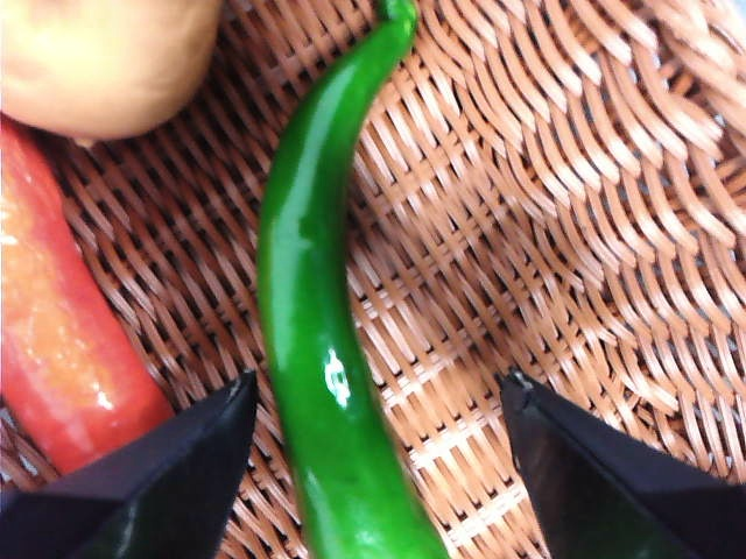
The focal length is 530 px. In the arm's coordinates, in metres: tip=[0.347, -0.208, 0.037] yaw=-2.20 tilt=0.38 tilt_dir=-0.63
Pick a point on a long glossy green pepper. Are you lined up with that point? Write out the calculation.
Long glossy green pepper: pixel (312, 338)
Spot straight below the gripper: (381, 387)
Gap right in the picture ≈ -0.015 m
Gap up in the picture ≈ 0.014 m
Picture right, in the arm's axes = (cos(yaw), sin(yaw)) = (cos(-2.20), sin(-2.20)) = (-0.589, -0.808)
Picture up, in the arm's axes = (-sin(yaw), cos(yaw)) = (0.808, -0.589)
Move = gap right × picture right + gap up × picture up = -0.015 × (-0.589, -0.808) + 0.014 × (0.808, -0.589) = (0.020, 0.004) m
Target = tip + move = (0.347, -0.208) + (0.020, 0.004) = (0.367, -0.204) m
Length of the move = √(0.020² + 0.004²) = 0.02040 m
Lined up (within 0.02 m)? 0.02040 ≥ 0.02, so no
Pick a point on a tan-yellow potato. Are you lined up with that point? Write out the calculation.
Tan-yellow potato: pixel (106, 59)
Spot straight below the gripper: (381, 387)
Gap right in the picture ≈ -0.051 m
Gap up in the picture ≈ 0.068 m
Picture right, in the arm's axes = (cos(yaw), sin(yaw)) = (cos(-2.20), sin(-2.20)) = (-0.589, -0.808)
Picture up, in the arm's axes = (-sin(yaw), cos(yaw)) = (0.808, -0.589)
Move = gap right × picture right + gap up × picture up = -0.051 × (-0.589, -0.808) + 0.068 × (0.808, -0.589) = (0.085, 0.001) m
Target = tip + move = (0.347, -0.208) + (0.085, 0.001) = (0.432, -0.207) m
Length of the move = √(0.085² + 0.001²) = 0.085 m
Lined up (within 0.02 m)? 0.085 ≥ 0.02, so no
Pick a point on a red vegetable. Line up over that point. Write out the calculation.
Red vegetable: pixel (58, 338)
Spot straight below the gripper: (381, 387)
Gap right in the picture ≈ -0.070 m
Gap up in the picture ≈ 0.015 m
Picture right, in the arm's axes = (cos(yaw), sin(yaw)) = (cos(-2.20), sin(-2.20)) = (-0.589, -0.808)
Picture up, in the arm's axes = (-sin(yaw), cos(yaw)) = (0.808, -0.589)
Move = gap right × picture right + gap up × picture up = -0.070 × (-0.589, -0.808) + 0.015 × (0.808, -0.589) = (0.053, 0.048) m
Target = tip + move = (0.347, -0.208) + (0.053, 0.048) = (0.400, -0.160) m
Length of the move = √(0.053² + 0.048²) = 0.072 m
Lined up before the move (within 0.02 m)? 0.072 ≥ 0.02, so no
